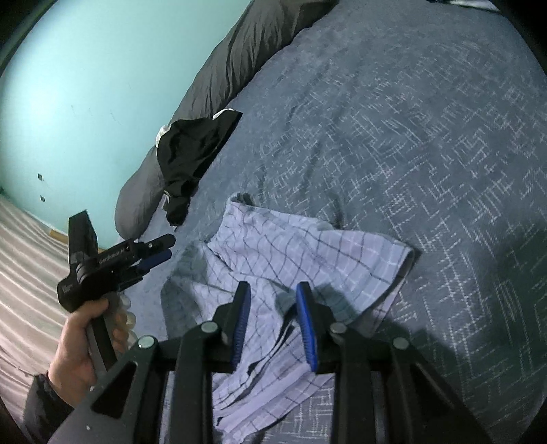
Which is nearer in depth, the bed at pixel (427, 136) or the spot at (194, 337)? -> The spot at (194, 337).
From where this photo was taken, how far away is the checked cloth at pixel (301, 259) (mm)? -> About 144 mm.
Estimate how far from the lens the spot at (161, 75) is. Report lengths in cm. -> About 72.8 cm.
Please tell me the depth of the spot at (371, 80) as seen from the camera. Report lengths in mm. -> About 160 mm.
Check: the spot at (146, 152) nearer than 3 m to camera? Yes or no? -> Yes.
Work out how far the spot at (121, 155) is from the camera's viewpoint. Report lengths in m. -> About 1.014 m.
